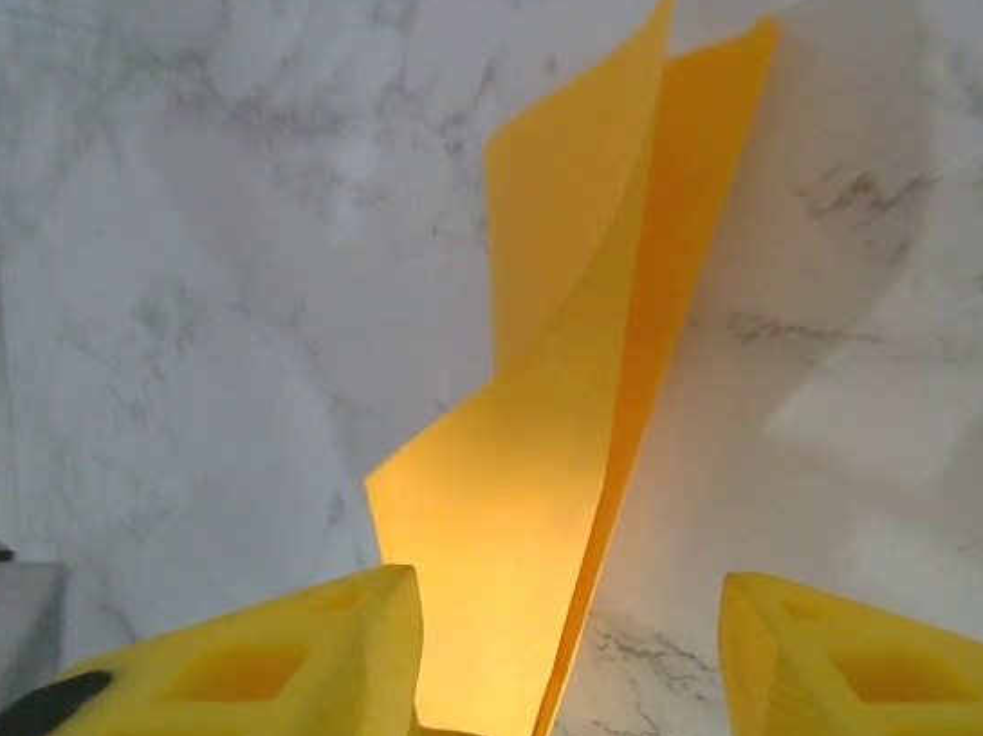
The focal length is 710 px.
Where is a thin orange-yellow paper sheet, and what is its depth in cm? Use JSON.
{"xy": [610, 174], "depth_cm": 15.8}
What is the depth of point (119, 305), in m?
0.382
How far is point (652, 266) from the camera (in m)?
0.148
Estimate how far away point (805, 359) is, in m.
0.136
